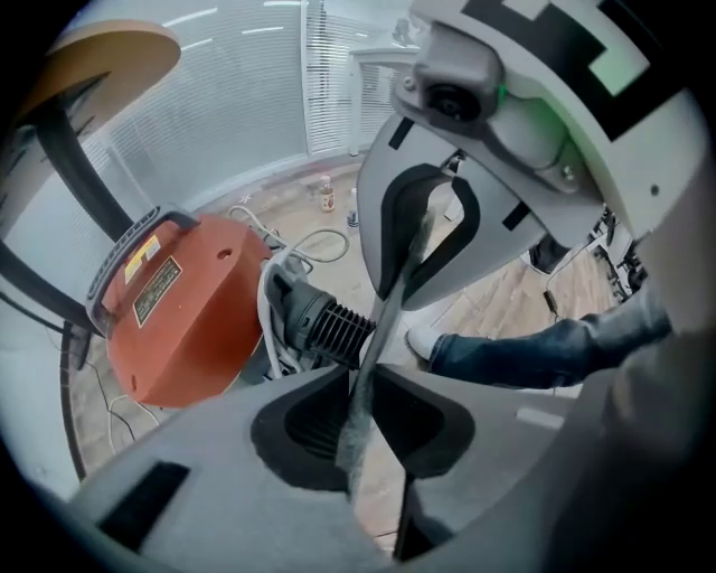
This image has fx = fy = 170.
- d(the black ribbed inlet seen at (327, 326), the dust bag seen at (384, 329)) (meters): 0.052
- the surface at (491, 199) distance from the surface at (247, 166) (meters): 1.266
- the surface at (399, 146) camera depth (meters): 0.088
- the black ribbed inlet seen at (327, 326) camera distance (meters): 0.137
